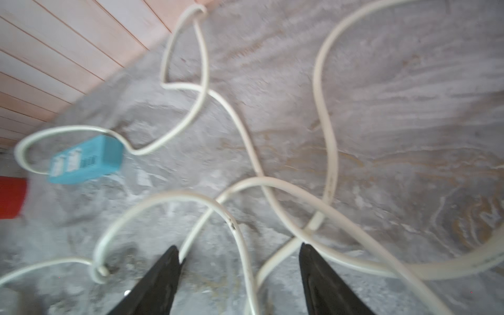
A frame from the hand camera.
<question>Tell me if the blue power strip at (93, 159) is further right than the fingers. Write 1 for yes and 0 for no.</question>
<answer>0</answer>
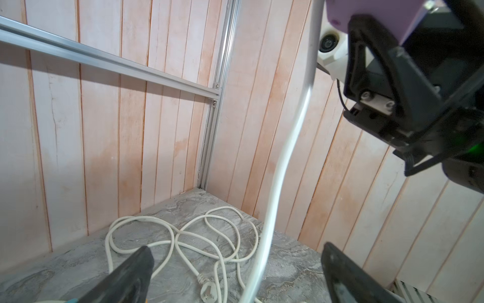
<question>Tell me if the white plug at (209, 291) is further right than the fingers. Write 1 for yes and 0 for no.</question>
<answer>0</answer>
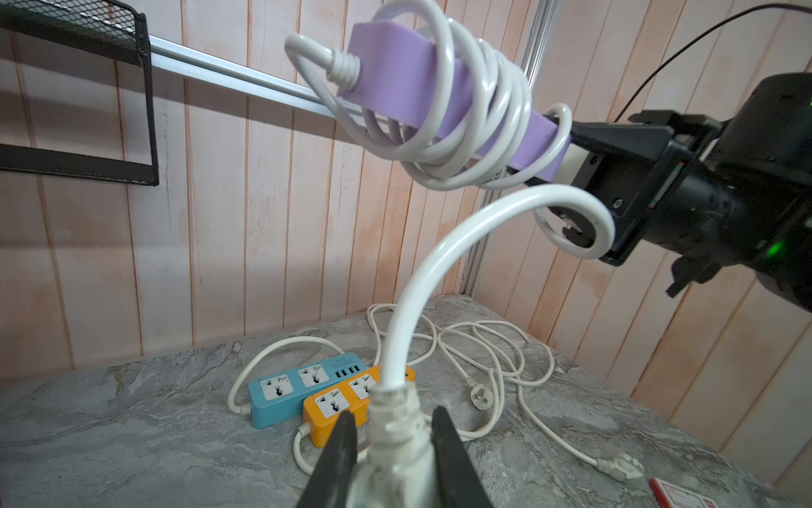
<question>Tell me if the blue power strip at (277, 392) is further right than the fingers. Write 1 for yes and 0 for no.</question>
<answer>0</answer>
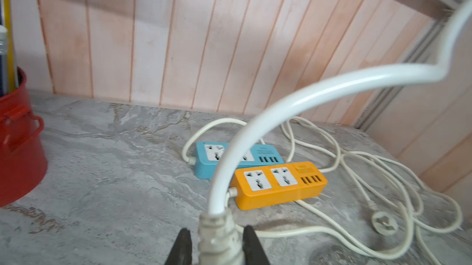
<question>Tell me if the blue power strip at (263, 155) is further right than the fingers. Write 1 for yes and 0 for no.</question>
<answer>1</answer>
